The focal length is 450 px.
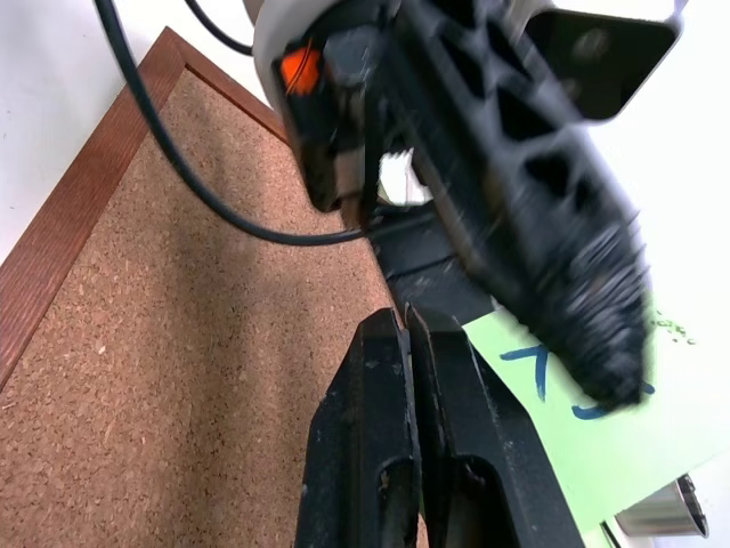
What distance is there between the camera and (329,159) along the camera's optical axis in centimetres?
10.8

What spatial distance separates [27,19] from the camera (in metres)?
0.19

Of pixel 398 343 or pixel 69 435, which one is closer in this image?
pixel 398 343

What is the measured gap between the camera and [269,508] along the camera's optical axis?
6.85 inches

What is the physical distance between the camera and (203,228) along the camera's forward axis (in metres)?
0.20

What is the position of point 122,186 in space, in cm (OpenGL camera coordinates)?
(-9.6, 3.5, -18.1)

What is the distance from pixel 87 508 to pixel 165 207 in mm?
116

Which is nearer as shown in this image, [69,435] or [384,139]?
[384,139]

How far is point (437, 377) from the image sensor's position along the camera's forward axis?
0.229ft

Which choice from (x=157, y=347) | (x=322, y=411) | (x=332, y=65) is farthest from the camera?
(x=157, y=347)

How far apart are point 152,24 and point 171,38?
11 millimetres

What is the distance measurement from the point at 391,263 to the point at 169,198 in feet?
0.38

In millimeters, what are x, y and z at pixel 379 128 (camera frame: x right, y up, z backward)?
(4, 31, -95)

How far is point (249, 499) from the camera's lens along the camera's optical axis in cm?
17.0

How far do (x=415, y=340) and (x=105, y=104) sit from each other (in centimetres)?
19.1

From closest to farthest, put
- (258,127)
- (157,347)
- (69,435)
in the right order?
1. (69,435)
2. (157,347)
3. (258,127)

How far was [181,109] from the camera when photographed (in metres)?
0.23

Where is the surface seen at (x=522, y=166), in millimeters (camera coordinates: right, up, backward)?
(25, 17, -69)

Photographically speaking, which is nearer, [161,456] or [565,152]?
[565,152]

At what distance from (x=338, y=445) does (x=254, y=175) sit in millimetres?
213

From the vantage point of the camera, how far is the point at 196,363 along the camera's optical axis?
17.6 centimetres

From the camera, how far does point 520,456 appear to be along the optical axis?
6.1 centimetres

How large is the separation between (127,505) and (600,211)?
0.502 ft
